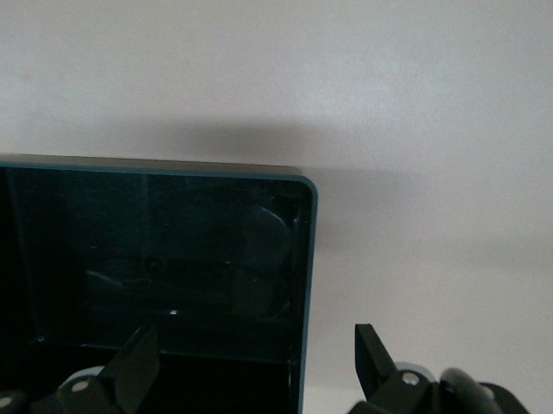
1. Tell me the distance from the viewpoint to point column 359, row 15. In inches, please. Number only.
11.1
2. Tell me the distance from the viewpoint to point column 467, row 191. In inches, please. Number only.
12.4
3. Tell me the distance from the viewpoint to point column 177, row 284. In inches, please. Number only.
14.3
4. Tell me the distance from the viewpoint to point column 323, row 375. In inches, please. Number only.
15.0
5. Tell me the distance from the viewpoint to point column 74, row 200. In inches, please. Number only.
13.7
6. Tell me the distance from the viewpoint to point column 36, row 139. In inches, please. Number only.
13.2
